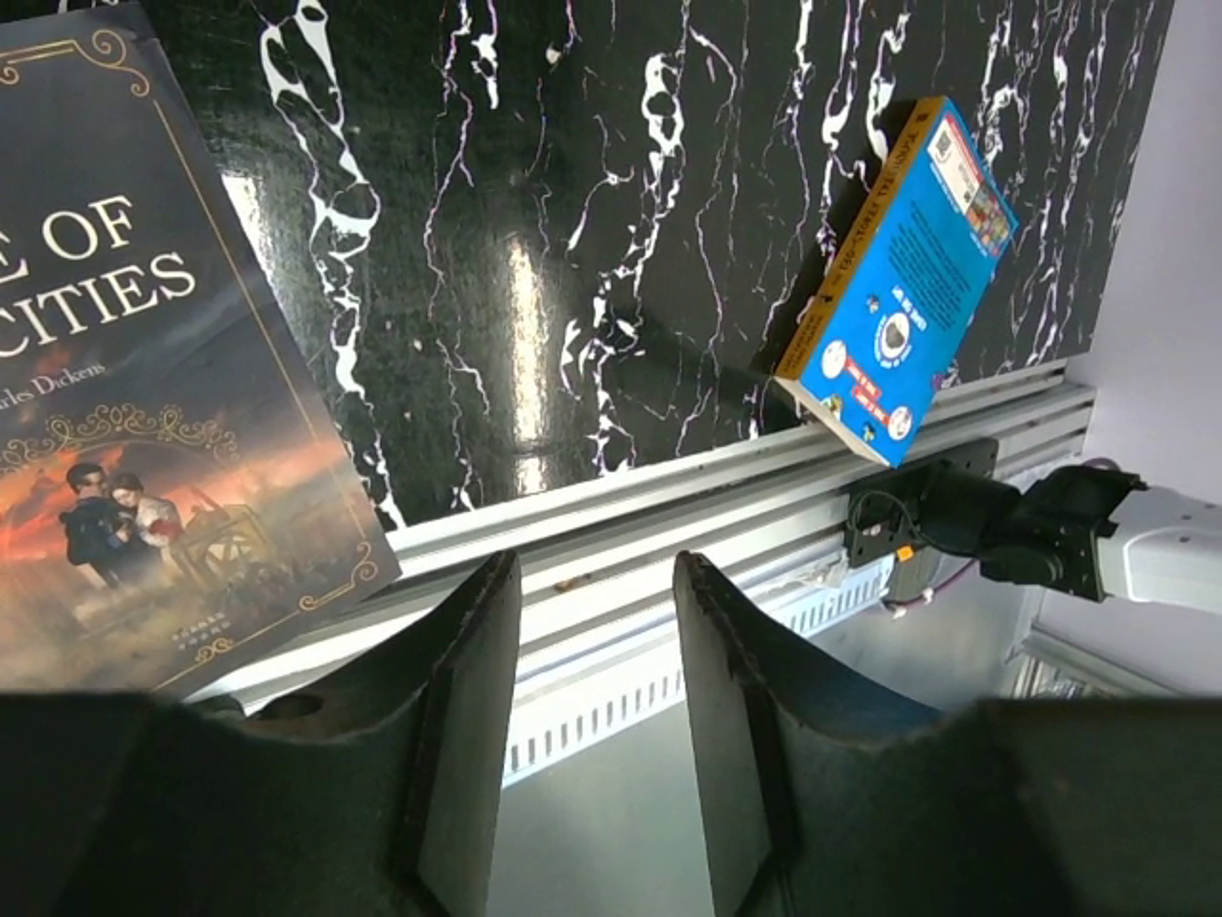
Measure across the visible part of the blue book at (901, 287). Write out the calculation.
True size: about 20.0 cm
Edge pixels: (833, 428), (971, 144)
Size in pixels = sqrt((971 - 833)^2 + (428 - 144)^2) = 316 px
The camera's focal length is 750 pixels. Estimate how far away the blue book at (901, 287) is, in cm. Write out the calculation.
Depth = focal length * true size / size in pixels = 750 * 20.0 / 316 = 47.5 cm
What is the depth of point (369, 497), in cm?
31.7
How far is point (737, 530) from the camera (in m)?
0.48
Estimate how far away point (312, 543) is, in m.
0.28
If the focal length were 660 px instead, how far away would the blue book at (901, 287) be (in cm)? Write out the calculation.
Depth = focal length * true size / size in pixels = 660 * 20.0 / 316 = 41.8 cm
